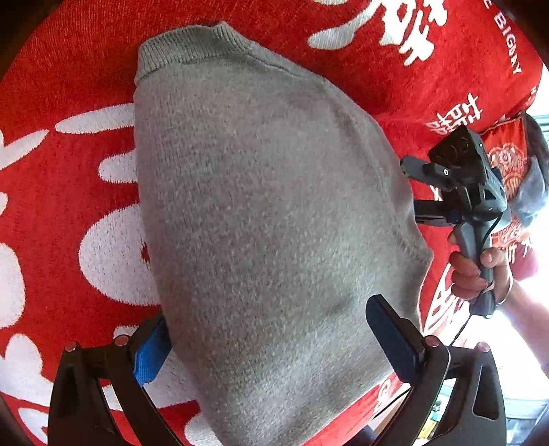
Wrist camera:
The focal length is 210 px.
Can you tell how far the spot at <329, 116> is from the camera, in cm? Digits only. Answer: 12.0
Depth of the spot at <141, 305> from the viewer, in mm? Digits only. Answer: 97
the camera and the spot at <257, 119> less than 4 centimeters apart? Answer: Nope.
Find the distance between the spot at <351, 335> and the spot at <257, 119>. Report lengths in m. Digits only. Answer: 0.125
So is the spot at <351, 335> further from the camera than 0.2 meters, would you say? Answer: Nope.
